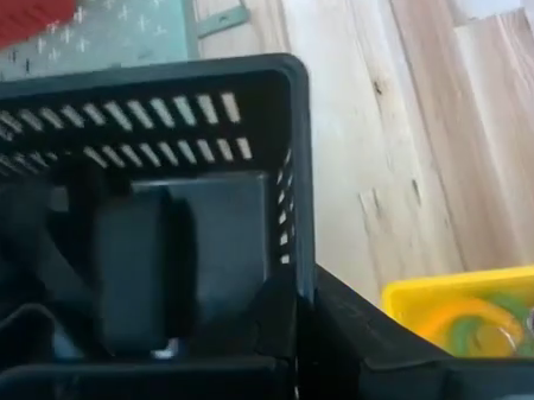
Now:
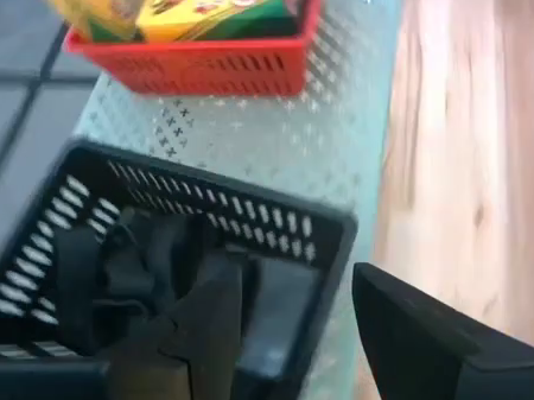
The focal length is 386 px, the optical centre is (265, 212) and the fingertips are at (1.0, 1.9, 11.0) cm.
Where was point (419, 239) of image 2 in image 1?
[319, 134]
